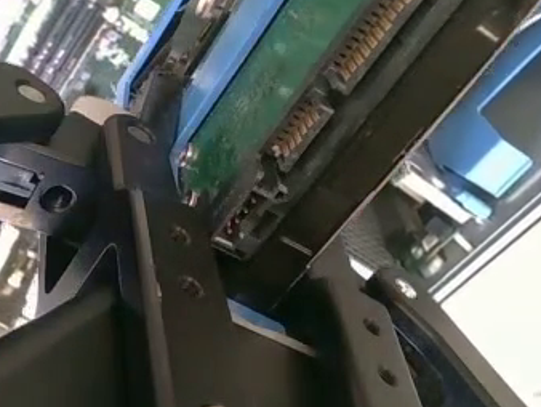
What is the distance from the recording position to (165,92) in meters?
0.144

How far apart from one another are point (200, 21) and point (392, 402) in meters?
0.101

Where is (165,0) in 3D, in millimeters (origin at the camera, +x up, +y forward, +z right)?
(141, 427, -72)

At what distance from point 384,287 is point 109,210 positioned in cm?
5.4

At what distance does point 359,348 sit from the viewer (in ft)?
0.312

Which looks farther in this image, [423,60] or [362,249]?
[362,249]

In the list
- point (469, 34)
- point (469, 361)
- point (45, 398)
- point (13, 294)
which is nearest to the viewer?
point (45, 398)

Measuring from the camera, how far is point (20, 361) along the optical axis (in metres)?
0.069

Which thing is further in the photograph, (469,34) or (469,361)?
(469,361)

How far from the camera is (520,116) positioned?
0.388 m

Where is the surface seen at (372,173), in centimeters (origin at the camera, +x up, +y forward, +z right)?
(0.5, 10.3, 1.6)

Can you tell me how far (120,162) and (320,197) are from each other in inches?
1.30

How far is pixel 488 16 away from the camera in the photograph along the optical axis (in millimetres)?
91

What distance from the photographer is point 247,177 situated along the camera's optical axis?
4.13 inches

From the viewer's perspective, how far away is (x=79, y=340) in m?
0.076

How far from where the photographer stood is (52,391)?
0.223ft

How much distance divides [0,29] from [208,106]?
1.202ft

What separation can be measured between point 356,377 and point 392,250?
1.065ft

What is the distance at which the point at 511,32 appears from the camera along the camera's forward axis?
92mm

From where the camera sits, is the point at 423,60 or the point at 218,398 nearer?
the point at 218,398

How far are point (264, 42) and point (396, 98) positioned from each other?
0.102ft

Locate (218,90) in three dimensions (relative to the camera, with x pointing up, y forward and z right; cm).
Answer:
(2.2, 12.4, -1.0)

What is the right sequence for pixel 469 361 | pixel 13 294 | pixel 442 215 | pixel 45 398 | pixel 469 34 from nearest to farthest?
pixel 45 398 → pixel 469 34 → pixel 469 361 → pixel 442 215 → pixel 13 294
